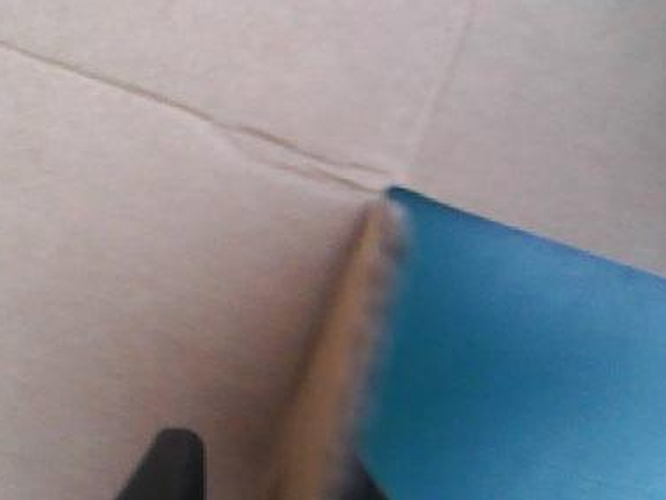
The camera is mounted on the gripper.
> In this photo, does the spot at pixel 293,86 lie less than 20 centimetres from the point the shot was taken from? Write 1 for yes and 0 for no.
1
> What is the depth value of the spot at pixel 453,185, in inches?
5.7 inches
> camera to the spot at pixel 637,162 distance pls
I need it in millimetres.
142 millimetres
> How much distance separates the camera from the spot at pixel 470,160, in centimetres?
14.4 centimetres
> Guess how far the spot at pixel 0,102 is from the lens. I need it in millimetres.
148 millimetres
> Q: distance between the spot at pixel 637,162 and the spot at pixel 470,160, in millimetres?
25 millimetres
